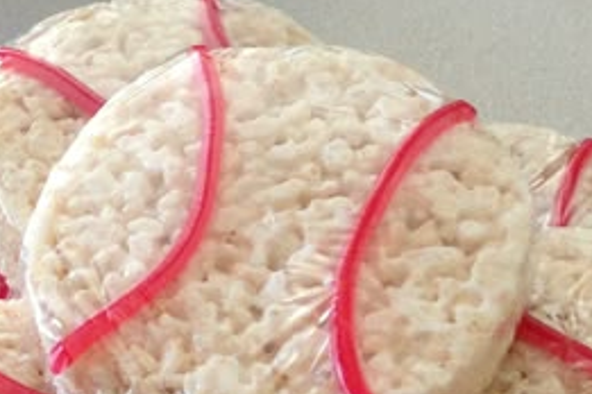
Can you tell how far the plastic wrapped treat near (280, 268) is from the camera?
That's 14 in.
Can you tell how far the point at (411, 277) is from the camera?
That's 14 in.
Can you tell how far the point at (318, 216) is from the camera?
That's 14 in.
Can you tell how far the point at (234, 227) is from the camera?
That's 14 in.
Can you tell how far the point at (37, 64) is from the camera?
That's 16 in.
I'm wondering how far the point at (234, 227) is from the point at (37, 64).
3 in
